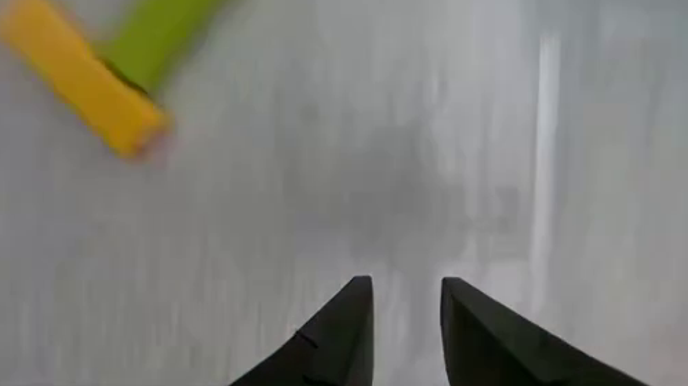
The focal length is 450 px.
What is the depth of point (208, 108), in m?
0.195
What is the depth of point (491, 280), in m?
0.195
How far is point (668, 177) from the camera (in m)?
0.183
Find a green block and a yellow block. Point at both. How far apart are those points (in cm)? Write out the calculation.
Green block: pixel (174, 10), depth ≈ 17.5 cm
Yellow block: pixel (33, 26), depth ≈ 18.2 cm
Difference across the image ≈ 6.0 cm
Depth difference = 18.2 − 17.5 = 0.7 cm
Straight-line distance = √(difference across the image² + depth difference²) = √(6.0² + 0.7²) = 6.0 cm
